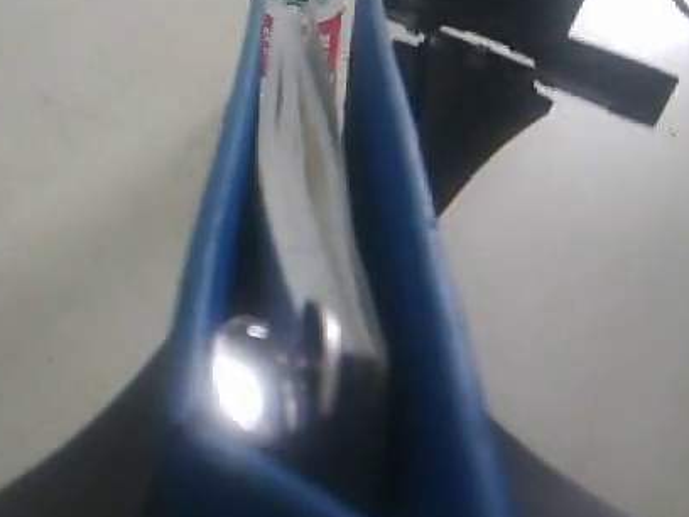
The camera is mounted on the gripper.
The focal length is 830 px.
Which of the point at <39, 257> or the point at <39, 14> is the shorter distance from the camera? point at <39, 257>
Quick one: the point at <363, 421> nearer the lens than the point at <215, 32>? Yes.
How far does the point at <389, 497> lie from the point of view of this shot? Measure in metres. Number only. 0.075
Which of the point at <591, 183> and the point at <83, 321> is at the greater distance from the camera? point at <591, 183>
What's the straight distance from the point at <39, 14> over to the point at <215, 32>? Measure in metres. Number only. 0.143
